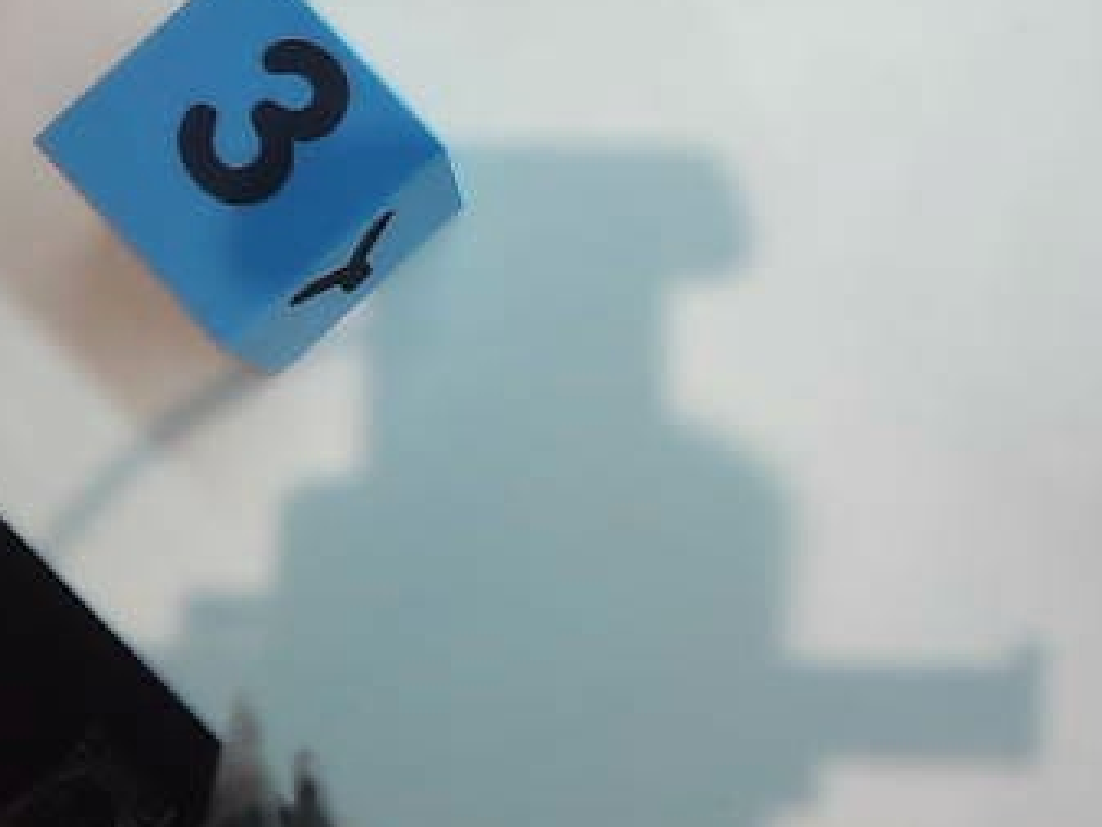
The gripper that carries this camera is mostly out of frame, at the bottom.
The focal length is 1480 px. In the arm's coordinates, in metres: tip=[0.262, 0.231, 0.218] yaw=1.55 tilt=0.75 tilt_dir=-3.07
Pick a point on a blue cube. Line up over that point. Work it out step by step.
Blue cube: pixel (243, 145)
Where the gripper would land: (460, 630)
Gap right in the image ≈ -0.035 m
Gap up in the image ≈ 0.081 m
Image right, in the arm's axes = (cos(yaw), sin(yaw)) = (cos(1.55), sin(1.55)) = (0.021, 1.000)
Image up, in the arm's axes = (-sin(yaw), cos(yaw)) = (-1.000, 0.021)
Move = gap right · image right + gap up · image up = -0.035 · (0.021, 1.000) + 0.081 · (-1.000, 0.021) = (-0.082, -0.033) m
Goal = tip + move = (0.262, 0.231) + (-0.082, -0.033) = (0.180, 0.198) m
Distance to move = √((-0.082)² + (-0.033)²) = 0.088 m
Lined up before moving (within 0.02 m)? 0.088 ≥ 0.02, so no
